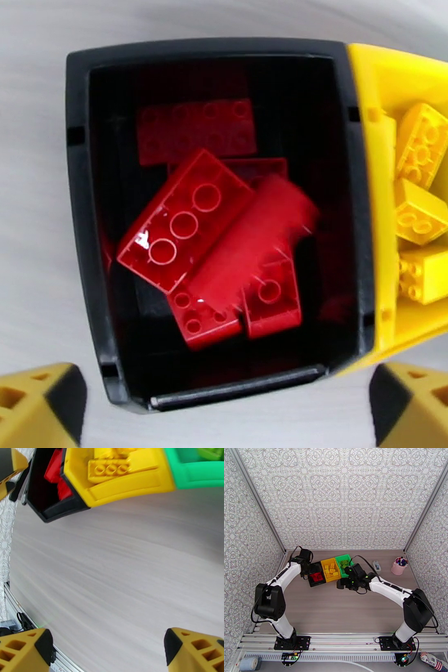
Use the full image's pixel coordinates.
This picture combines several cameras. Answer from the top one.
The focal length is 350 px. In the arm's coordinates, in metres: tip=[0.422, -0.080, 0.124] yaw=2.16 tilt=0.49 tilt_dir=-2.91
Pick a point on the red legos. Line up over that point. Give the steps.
Red legos: at (186, 222)
Spot straight below the gripper: (188, 315)
Error right in the picture ≈ -0.005 m
Error up in the picture ≈ 0.049 m
Picture right, in the arm's axes = (cos(yaw), sin(yaw)) = (cos(2.16), sin(2.16)) = (-0.556, 0.831)
Picture up, in the arm's axes = (-sin(yaw), cos(yaw)) = (-0.831, -0.556)
Move = error right × picture right + error up × picture up = -0.005 × (-0.556, 0.831) + 0.049 × (-0.831, -0.556) = (-0.038, -0.031) m
Target = tip + move = (0.422, -0.080) + (-0.038, -0.031) = (0.384, -0.111) m
Length of the move = √((-0.038)² + (-0.031)²) = 0.049 m
Lined up before the move (within 0.02 m)? 0.049 ≥ 0.02, so no
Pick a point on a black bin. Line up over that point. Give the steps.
Black bin: at (79, 230)
Spot straight below the gripper: (188, 315)
Error right in the picture ≈ -0.047 m
Error up in the picture ≈ 0.046 m
Picture right, in the arm's axes = (cos(yaw), sin(yaw)) = (cos(2.16), sin(2.16)) = (-0.556, 0.831)
Picture up, in the arm's axes = (-sin(yaw), cos(yaw)) = (-0.831, -0.556)
Move = error right × picture right + error up × picture up = -0.047 × (-0.556, 0.831) + 0.046 × (-0.831, -0.556) = (-0.012, -0.065) m
Target = tip + move = (0.422, -0.080) + (-0.012, -0.065) = (0.410, -0.145) m
Length of the move = √((-0.012)² + (-0.065)²) = 0.066 m
Lined up before the move (within 0.02 m)? 0.066 ≥ 0.02, so no
